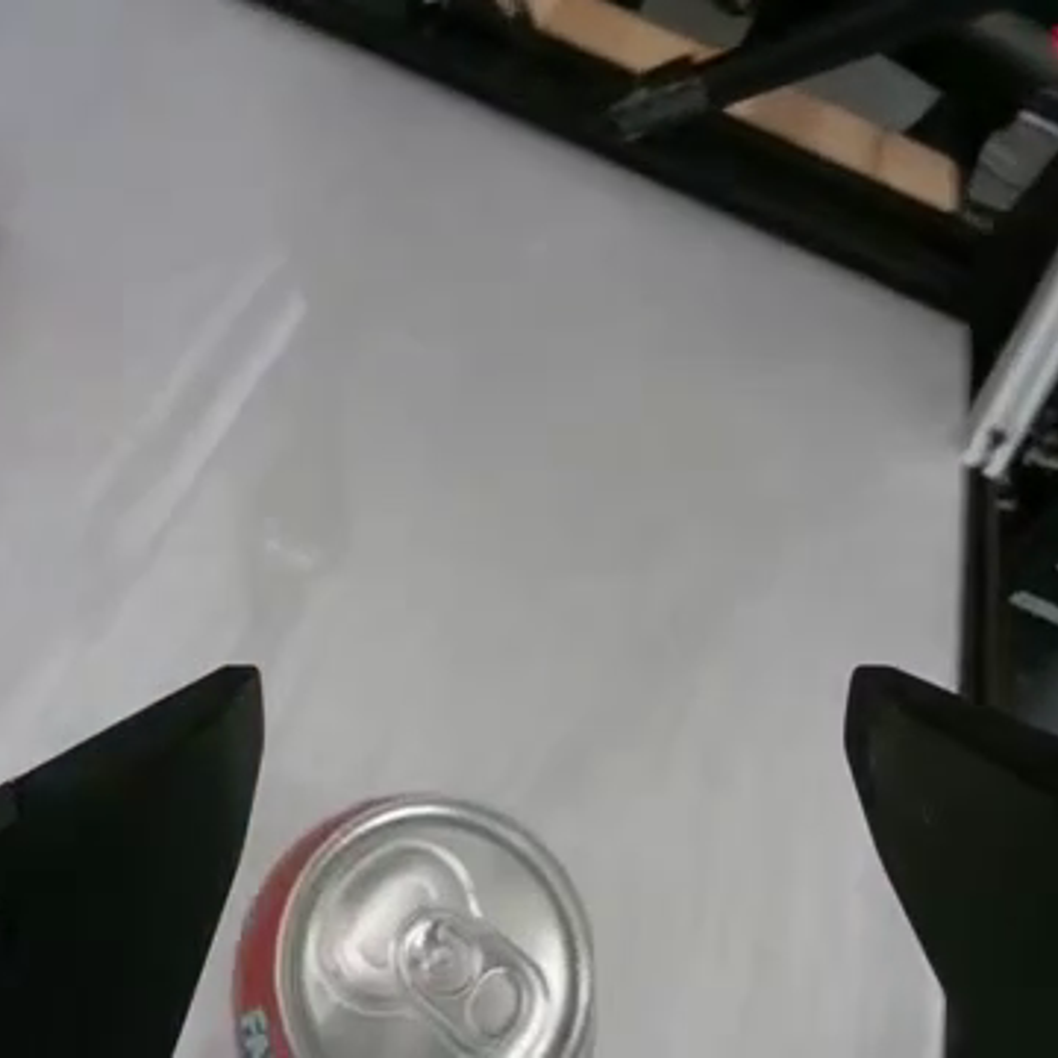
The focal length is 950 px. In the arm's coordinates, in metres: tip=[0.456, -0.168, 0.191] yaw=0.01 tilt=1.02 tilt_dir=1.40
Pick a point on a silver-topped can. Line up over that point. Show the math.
Silver-topped can: at (415, 930)
Going straight down, the gripper lands at: (411, 882)
Error right in the picture ≈ 0.001 m
Error up in the picture ≈ -0.008 m
Picture right, in the arm's axes = (cos(yaw), sin(yaw)) = (cos(0.01), sin(0.01)) = (1.000, 0.010)
Picture up, in the arm's axes = (-sin(yaw), cos(yaw)) = (-0.010, 1.000)
Move = error right · picture right + error up · picture up = 0.001 · (1.000, 0.010) + (-0.008) · (-0.010, 1.000) = (0.001, -0.008) m
New position = tip + move = (0.456, -0.168) + (0.001, -0.008) = (0.457, -0.176) m
Distance to move = √(0.001² + (-0.008)²) = 0.008 m
Lined up to begin with (within 0.02 m)? 0.008 < 0.02, so yes
